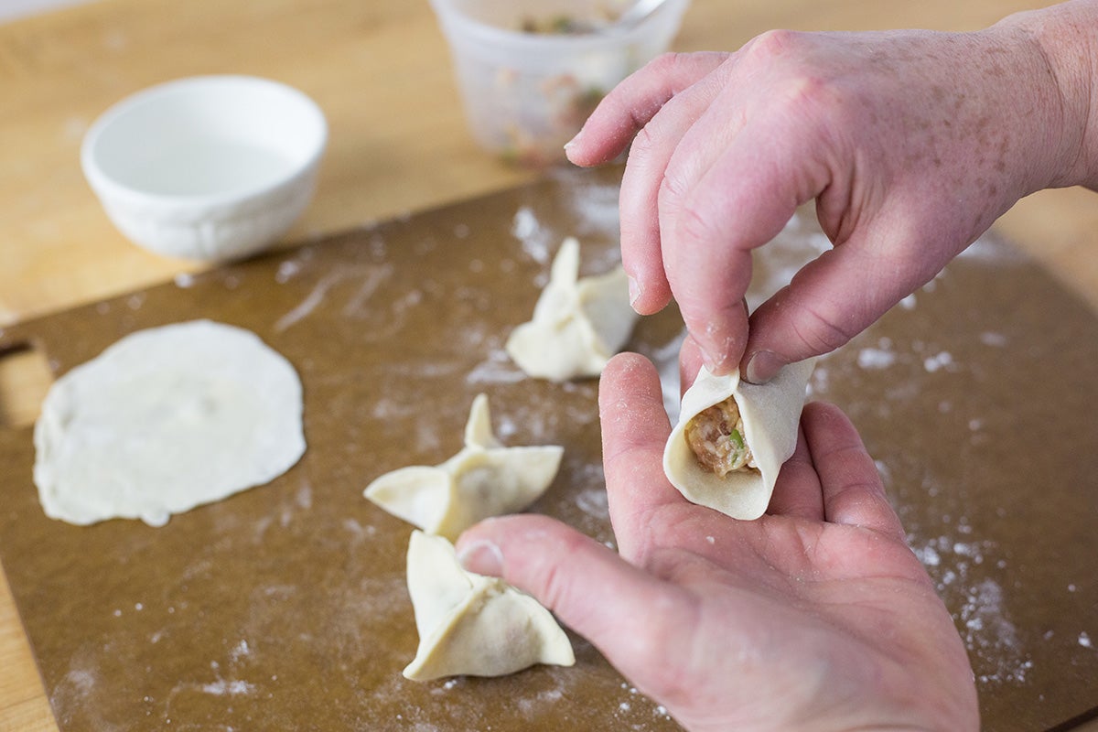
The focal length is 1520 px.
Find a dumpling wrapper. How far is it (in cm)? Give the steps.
Location: (166, 424)
Edge pixels: (34, 468), (300, 380)
Span in pixels = sqrt((300 - 34)^2 + (468 - 380)^2) = 280 px
Actual span ≈ 9.3 cm
Distance = focal length * actual span / span in pixels = 1520 * 9.3 / 280 = 50.5 cm
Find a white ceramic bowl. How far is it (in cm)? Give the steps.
Location: (205, 164)
Edge pixels: (89, 179), (324, 146)
Span in pixels = sqrt((324 - 89)^2 + (179 - 146)^2) = 237 px
Actual span ≈ 8.9 cm
Distance = focal length * actual span / span in pixels = 1520 * 8.9 / 237 = 57.1 cm
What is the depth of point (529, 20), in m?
0.622
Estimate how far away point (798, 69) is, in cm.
37.6
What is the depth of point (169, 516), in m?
0.480
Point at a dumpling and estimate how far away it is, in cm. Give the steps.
Location: (468, 479)
Edge pixels: (377, 504), (564, 451)
Span in pixels = sqrt((564 - 377)^2 + (504 - 451)^2) = 194 px
Actual span ≈ 6.1 cm
Distance = focal length * actual span / span in pixels = 1520 * 6.1 / 194 = 47.8 cm
